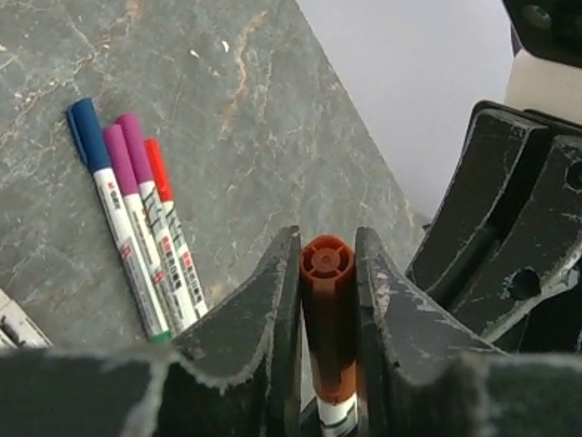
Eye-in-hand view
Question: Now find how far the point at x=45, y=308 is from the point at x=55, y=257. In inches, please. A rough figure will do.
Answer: 1 inch

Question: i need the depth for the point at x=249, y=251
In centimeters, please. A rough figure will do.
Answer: 41 centimeters

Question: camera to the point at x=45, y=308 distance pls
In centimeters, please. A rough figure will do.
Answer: 27 centimeters

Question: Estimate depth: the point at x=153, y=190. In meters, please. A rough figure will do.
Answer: 0.34 meters

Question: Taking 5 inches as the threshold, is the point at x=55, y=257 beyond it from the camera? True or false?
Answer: True

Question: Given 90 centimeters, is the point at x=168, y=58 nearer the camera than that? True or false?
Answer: True

